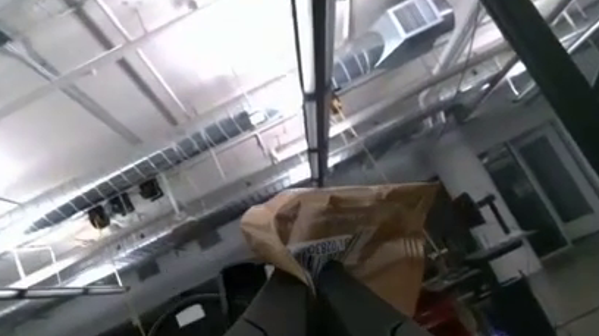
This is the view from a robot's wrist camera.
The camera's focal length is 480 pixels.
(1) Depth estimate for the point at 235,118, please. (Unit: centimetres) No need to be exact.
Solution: 398
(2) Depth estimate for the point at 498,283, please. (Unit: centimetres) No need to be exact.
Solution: 367
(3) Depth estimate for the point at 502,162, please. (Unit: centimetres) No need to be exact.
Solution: 509
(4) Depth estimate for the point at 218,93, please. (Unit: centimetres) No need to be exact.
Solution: 382
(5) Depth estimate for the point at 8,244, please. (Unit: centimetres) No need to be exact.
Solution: 383
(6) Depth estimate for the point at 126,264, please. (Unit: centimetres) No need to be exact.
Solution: 493
